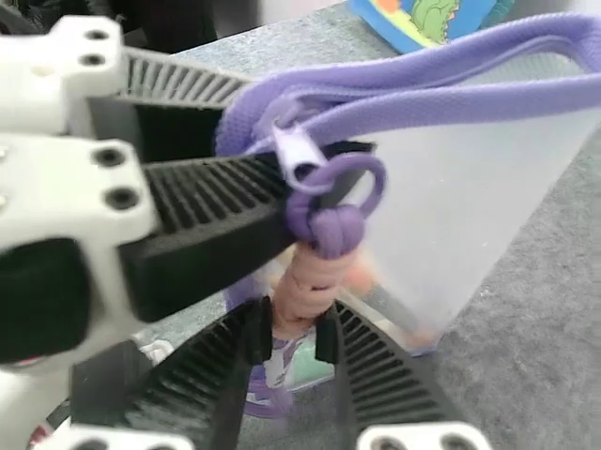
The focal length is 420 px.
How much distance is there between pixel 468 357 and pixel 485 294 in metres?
0.05

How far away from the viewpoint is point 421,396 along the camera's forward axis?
88 millimetres

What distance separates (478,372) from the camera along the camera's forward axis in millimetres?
275

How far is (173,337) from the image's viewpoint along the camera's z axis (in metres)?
0.30

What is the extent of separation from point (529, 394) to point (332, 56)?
43.2 centimetres

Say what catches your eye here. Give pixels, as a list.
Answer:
- pull cord [315, 249]

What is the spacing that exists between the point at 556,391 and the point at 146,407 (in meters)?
0.27

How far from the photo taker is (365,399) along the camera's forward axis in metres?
0.09

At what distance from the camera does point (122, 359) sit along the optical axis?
154 mm

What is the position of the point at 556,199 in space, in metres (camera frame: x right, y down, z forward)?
(0.211, -0.023, 0.364)

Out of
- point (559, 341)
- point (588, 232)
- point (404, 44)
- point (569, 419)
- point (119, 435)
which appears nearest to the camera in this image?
point (119, 435)

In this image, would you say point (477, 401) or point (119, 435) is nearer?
point (119, 435)

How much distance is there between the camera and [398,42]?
51.4 centimetres

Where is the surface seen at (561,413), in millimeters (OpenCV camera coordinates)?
(152, 114, 256)

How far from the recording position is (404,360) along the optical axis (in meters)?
0.10

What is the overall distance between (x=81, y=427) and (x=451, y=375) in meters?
0.25

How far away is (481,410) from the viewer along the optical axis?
0.855 feet

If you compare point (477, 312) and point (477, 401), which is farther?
point (477, 312)
